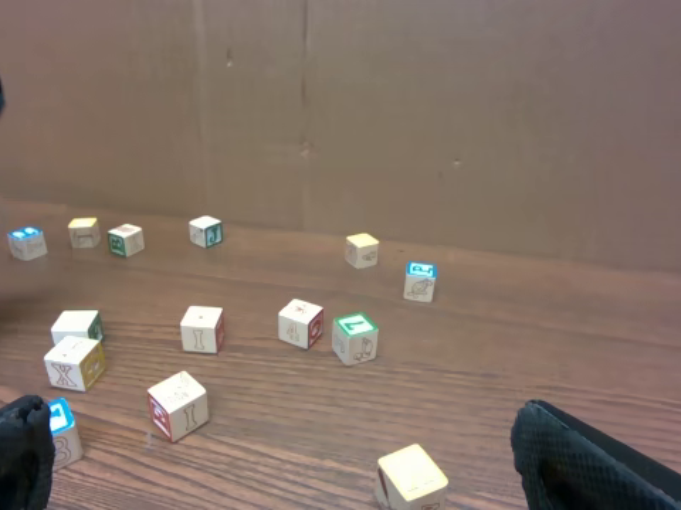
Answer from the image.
Prompt: How far back from the lens is the point at 141,390? Answer in a sentence.
Response: The depth is 0.347 metres.

Prompt: What's the depth of the point at 107,201 in this frame? Tell me briefly.
Response: About 0.696 metres.

Prompt: delta depth the point at 53,53 vs the point at 117,346? Tell me briefly.
Response: Around 0.215 metres, I think.

Prompt: Is the point at 382,327 further away from the camera than the point at 213,204? Yes or no?
Response: No

Prompt: Could you tell me how far apart the point at 53,53 and the point at 213,204 really are? Tell me briefly.
Response: Close to 0.310 metres.

Prompt: How far does the camera sit from the point at 390,152? Tell me briefly.
Response: Estimated at 0.580 metres.

Prompt: Based on this photo, what's the distance between the point at 382,327 and the point at 107,201? Answer in a sentence.
Response: I get 0.504 metres.

